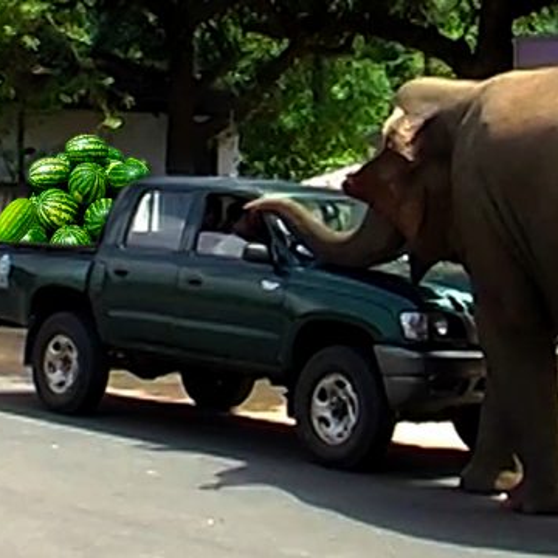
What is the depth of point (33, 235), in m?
18.406
